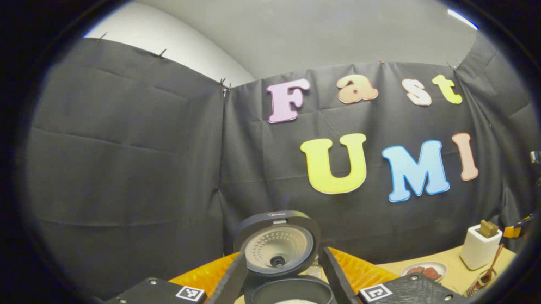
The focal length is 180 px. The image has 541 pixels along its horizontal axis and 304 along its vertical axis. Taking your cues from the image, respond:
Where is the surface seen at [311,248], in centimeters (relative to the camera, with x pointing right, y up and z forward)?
(11.3, -31.8, 42.0)

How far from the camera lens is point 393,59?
1.92m

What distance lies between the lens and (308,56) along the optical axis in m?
2.57

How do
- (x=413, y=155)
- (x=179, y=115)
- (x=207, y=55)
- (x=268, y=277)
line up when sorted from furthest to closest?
(x=207, y=55) > (x=179, y=115) > (x=413, y=155) > (x=268, y=277)

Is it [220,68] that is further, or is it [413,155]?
[220,68]

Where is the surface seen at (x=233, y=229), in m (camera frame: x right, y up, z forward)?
(-0.246, -0.553, 0.982)

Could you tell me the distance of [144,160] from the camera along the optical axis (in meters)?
0.71

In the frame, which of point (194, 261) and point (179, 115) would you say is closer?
point (194, 261)

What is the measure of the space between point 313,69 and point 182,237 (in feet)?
5.11

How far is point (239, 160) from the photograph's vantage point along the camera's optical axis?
1.11m

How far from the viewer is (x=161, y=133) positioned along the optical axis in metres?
0.85

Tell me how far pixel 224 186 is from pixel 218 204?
141 millimetres

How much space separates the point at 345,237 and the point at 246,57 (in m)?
3.39

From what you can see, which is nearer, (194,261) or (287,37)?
(194,261)

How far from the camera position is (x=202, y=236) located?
0.84 m

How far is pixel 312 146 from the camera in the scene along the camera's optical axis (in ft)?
3.10

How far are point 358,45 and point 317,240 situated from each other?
9.886 ft

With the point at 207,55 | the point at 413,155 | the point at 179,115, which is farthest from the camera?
the point at 207,55

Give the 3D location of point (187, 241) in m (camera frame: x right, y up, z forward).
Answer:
(-0.462, -0.528, 0.742)

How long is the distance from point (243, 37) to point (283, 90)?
6.906 feet

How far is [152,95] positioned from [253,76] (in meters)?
2.89

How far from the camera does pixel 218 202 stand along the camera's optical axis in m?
1.04

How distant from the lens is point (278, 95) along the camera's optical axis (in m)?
1.21
